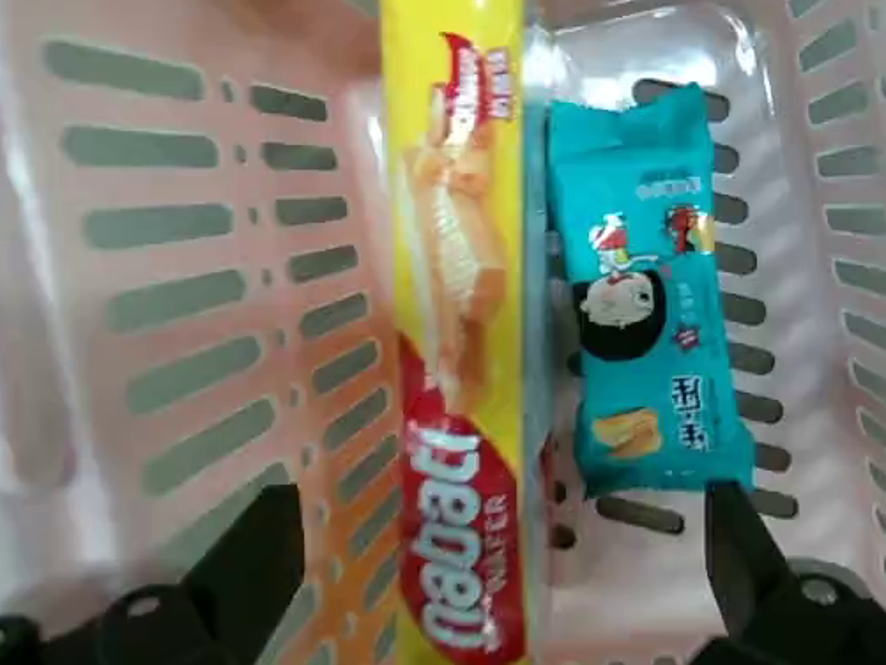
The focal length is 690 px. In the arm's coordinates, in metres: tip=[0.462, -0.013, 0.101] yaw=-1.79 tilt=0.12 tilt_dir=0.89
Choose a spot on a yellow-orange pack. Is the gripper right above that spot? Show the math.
Yellow-orange pack: pixel (458, 298)
Spot straight below the gripper: (511, 482)
Gap right in the image ≈ -0.011 m
Gap up in the image ≈ 0.044 m
Image right, in the arm's axes = (cos(yaw), sin(yaw)) = (cos(-1.79), sin(-1.79)) = (-0.217, -0.976)
Image up, in the arm's axes = (-sin(yaw), cos(yaw)) = (0.976, -0.217)
Move = gap right × image right + gap up × image up = -0.011 × (-0.217, -0.976) + 0.044 × (0.976, -0.217) = (0.045, 0.001) m
Goal = tip + move = (0.462, -0.013) + (0.045, 0.001) = (0.507, -0.012) m
Length of the move = √(0.045² + 0.001²) = 0.045 m
Lined up (within 0.02 m)? 0.045 ≥ 0.02, so no
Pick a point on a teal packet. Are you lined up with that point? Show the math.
Teal packet: pixel (653, 298)
Spot straight below the gripper: (511, 482)
Gap right in the image ≈ 0.035 m
Gap up in the image ≈ 0.035 m
Image right, in the arm's axes = (cos(yaw), sin(yaw)) = (cos(-1.79), sin(-1.79)) = (-0.217, -0.976)
Image up, in the arm's axes = (-sin(yaw), cos(yaw)) = (0.976, -0.217)
Move = gap right × image right + gap up × image up = 0.035 × (-0.217, -0.976) + 0.035 × (0.976, -0.217) = (0.027, -0.042) m
Goal = tip + move = (0.462, -0.013) + (0.027, -0.042) = (0.489, -0.055) m
Length of the move = √(0.027² + (-0.042)²) = 0.050 m
Lined up (within 0.02 m)? 0.050 ≥ 0.02, so no
